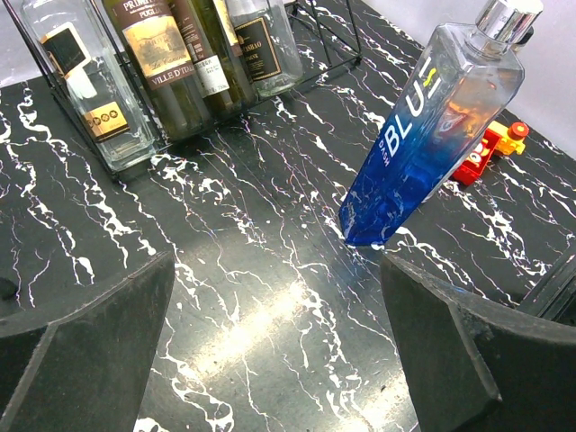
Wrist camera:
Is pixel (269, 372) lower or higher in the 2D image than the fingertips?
lower
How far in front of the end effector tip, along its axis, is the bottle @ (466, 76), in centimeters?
15.6 centimeters
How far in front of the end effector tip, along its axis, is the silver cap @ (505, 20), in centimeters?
16.4 centimeters
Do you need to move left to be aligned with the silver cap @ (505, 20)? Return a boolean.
false
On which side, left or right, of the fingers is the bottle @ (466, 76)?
right
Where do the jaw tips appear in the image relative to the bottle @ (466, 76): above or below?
below
